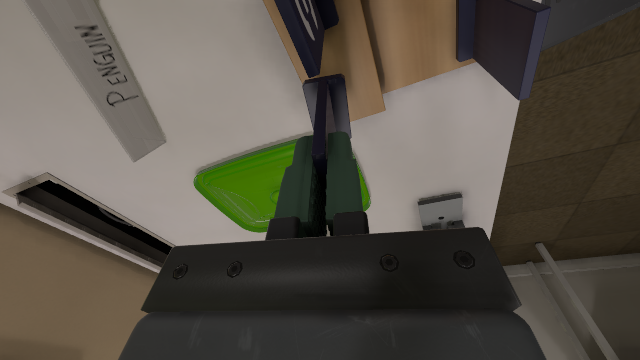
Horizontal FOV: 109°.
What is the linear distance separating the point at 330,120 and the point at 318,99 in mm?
15

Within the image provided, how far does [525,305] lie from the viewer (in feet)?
6.43

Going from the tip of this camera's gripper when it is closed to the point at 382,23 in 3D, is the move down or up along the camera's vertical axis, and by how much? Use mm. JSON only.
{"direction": "up", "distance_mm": 114}

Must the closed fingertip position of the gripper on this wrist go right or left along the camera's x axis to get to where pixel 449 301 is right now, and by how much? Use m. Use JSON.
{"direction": "right", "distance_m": 0.024}

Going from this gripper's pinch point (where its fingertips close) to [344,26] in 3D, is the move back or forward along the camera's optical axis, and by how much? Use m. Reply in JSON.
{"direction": "forward", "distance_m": 0.032}

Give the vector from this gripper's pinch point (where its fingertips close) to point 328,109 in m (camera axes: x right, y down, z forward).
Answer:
(0.000, -0.030, 0.004)

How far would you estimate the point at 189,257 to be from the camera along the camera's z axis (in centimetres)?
7.3

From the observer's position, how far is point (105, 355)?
1.691ft

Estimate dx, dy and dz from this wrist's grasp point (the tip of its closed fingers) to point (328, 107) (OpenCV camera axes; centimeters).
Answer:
(0.1, -3.2, 0.5)

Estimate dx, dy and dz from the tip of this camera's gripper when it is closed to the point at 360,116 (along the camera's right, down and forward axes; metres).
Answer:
(0.033, -0.048, 0.083)

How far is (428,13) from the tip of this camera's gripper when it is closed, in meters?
0.15

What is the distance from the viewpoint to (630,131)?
3.572 ft

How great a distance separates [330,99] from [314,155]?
0.233ft

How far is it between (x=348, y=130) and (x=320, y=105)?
5.3 centimetres

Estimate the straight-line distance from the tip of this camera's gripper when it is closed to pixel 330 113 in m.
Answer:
0.03

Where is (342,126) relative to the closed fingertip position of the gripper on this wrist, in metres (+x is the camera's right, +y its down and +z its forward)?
(0.012, -0.029, 0.042)

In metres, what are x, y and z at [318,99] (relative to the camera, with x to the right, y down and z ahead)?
(-0.001, -0.046, 0.132)

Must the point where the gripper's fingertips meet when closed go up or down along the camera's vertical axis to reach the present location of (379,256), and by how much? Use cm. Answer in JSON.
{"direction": "down", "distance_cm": 3.1}

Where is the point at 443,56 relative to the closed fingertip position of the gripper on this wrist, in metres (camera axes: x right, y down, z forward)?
(0.102, -0.096, 0.070)

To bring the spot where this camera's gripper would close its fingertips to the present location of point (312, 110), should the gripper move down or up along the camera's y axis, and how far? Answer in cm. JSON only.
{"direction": "up", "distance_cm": 3.8}
